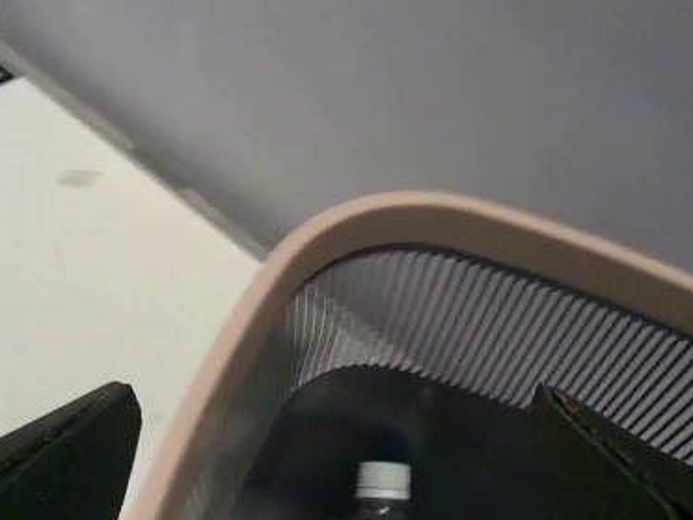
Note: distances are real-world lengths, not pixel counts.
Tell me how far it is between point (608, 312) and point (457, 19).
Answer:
About 21 centimeters apart.
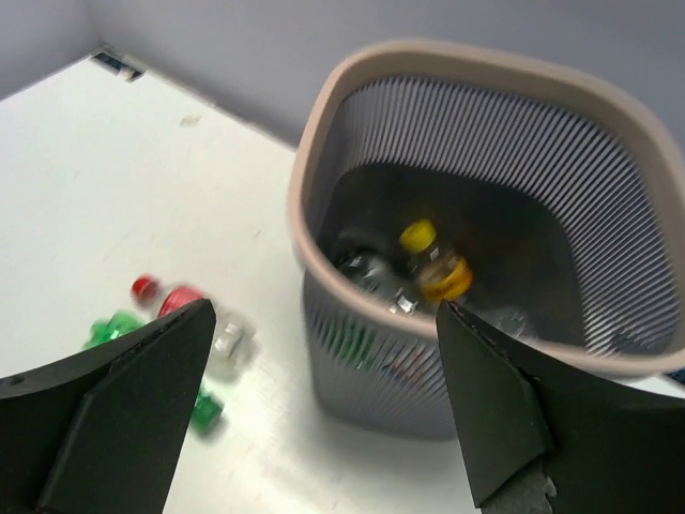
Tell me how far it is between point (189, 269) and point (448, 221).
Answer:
About 33 centimeters apart.
